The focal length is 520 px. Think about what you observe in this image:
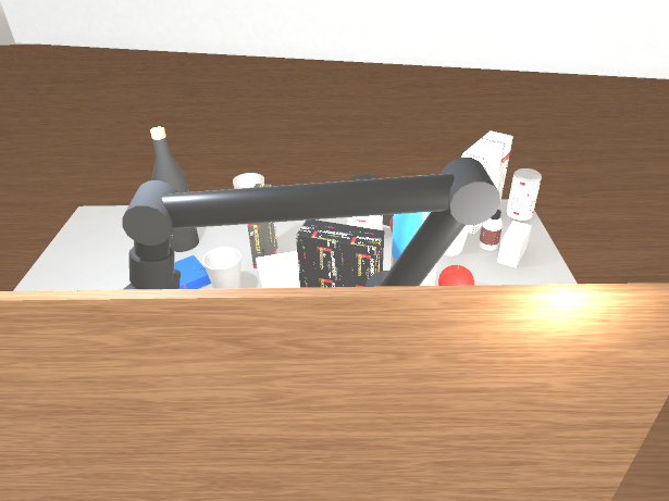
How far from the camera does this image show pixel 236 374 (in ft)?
2.70

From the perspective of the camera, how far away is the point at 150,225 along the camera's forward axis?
778 millimetres

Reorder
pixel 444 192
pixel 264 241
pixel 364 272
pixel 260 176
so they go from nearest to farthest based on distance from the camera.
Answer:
pixel 444 192
pixel 364 272
pixel 264 241
pixel 260 176

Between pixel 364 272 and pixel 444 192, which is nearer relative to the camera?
pixel 444 192

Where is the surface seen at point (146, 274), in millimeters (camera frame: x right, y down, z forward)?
(-297, 38, 822)

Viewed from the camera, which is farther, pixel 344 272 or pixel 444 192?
pixel 344 272

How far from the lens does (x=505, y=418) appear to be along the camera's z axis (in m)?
0.89

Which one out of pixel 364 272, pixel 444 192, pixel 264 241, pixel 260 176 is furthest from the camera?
pixel 260 176

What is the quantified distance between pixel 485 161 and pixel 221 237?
66.7cm

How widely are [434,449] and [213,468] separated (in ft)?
1.35

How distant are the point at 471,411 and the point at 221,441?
44.1 cm

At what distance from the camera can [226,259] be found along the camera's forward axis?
1153 mm

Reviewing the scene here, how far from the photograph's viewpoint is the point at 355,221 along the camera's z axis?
1255mm

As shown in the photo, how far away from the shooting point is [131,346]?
788 mm

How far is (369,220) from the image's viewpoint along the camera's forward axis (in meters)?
1.25

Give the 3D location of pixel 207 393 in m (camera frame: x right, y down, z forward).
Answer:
(-0.208, 0.235, 0.852)

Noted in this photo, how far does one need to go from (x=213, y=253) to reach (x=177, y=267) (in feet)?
0.34

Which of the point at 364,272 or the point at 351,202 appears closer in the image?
the point at 351,202

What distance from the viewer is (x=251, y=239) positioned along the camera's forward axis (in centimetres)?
116.6

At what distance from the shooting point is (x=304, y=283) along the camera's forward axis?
100.9cm

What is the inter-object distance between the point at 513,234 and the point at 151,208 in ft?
2.62

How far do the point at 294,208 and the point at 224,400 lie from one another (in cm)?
34.7

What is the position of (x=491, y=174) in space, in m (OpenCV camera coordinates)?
(0.375, -0.182, 1.250)
